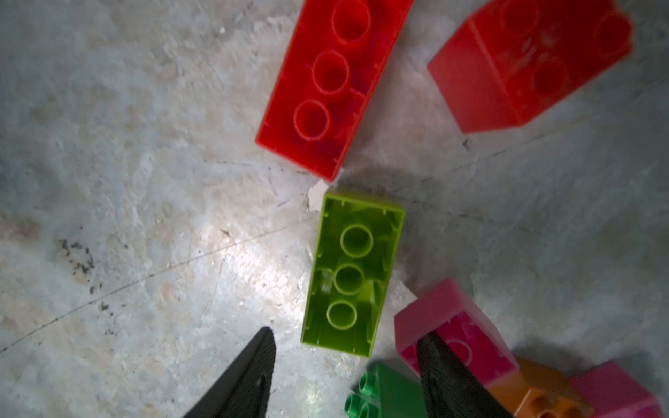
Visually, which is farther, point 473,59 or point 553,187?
point 553,187

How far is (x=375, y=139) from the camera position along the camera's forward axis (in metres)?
0.107

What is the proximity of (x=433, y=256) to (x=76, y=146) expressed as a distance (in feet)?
0.591

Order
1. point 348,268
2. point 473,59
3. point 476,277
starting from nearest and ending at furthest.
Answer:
point 473,59 < point 348,268 < point 476,277

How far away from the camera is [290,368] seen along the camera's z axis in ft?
0.446

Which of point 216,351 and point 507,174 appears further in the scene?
point 216,351

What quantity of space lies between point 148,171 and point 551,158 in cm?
18.8

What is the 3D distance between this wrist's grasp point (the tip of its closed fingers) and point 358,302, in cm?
1.6

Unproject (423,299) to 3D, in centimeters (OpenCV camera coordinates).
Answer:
(3.9, 4.1, 11.1)

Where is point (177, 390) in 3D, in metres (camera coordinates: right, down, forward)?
(-0.099, 0.104, 0.142)

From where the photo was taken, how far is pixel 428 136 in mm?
106

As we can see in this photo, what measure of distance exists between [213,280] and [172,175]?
0.054m

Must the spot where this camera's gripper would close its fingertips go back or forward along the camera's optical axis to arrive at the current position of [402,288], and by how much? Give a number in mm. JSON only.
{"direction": "forward", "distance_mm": 27}

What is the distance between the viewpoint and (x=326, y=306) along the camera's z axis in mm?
104

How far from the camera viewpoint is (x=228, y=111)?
105 millimetres

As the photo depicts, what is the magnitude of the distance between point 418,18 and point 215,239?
0.132 meters

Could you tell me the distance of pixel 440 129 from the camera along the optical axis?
0.105m

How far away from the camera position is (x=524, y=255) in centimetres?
11.7

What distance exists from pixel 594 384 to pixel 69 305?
11.01 inches

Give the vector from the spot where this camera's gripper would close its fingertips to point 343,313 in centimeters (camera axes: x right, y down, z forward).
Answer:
(0.0, -0.8, 0.6)

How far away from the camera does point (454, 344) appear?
0.296 feet

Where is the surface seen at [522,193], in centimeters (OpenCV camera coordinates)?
(8.5, -0.6, 11.1)

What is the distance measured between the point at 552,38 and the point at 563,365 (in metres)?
0.149

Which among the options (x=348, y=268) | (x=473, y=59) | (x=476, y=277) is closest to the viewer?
(x=473, y=59)

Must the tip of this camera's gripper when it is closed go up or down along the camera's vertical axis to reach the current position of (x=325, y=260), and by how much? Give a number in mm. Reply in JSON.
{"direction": "up", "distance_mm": 30}

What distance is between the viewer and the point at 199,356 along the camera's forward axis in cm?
13.6

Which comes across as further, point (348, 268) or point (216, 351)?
point (216, 351)
